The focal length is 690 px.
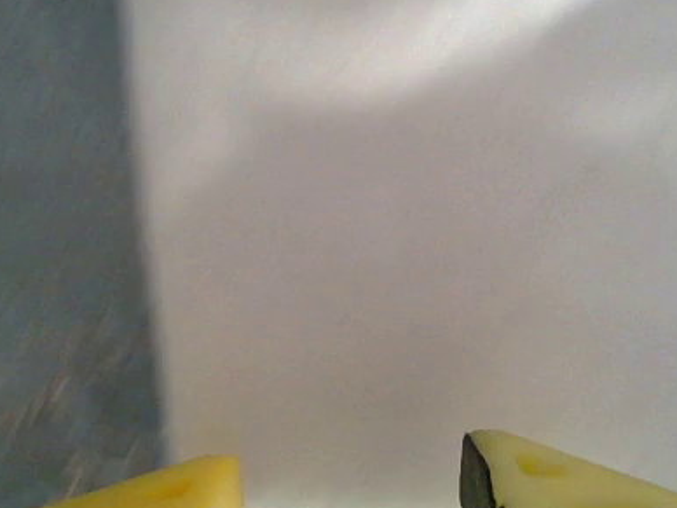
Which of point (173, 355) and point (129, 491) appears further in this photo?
point (173, 355)

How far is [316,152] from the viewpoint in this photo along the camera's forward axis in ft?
0.38

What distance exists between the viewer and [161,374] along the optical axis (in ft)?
0.41

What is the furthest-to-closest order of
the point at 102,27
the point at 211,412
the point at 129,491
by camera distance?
the point at 211,412, the point at 102,27, the point at 129,491

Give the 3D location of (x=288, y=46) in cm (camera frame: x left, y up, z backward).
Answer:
(0.8, 3.3, -10.9)

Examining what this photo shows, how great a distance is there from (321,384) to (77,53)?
7.1 cm

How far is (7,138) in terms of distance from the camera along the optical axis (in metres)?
0.11

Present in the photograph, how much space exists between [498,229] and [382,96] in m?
0.03

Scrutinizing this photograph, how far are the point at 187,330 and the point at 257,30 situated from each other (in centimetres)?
5.3

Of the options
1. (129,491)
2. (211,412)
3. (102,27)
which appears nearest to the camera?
(129,491)

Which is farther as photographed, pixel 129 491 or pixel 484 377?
pixel 484 377

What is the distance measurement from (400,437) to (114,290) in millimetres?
59

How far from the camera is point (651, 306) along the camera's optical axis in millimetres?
127

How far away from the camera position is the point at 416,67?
111mm

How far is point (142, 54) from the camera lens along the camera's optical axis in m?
0.11

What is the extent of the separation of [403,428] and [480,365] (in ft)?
0.06

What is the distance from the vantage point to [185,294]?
0.12 m

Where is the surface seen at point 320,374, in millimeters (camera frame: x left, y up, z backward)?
(3, -22, -127)

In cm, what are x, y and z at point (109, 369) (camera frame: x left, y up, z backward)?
(4.1, -2.0, -12.4)

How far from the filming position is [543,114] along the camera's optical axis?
0.12m

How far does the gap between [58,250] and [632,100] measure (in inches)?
3.98

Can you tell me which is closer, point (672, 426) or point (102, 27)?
point (102, 27)

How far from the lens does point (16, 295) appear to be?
0.12 m
